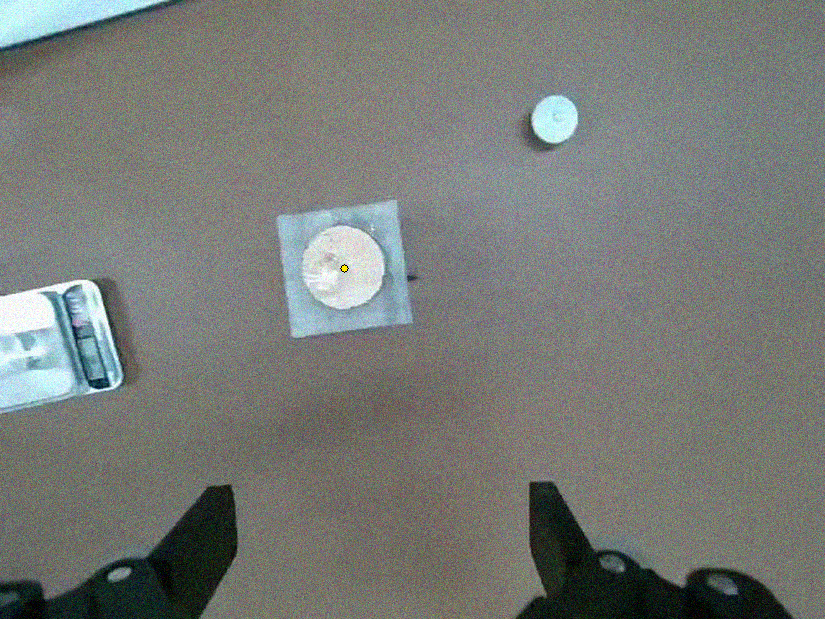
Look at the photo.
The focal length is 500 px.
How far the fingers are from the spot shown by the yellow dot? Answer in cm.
36.1cm
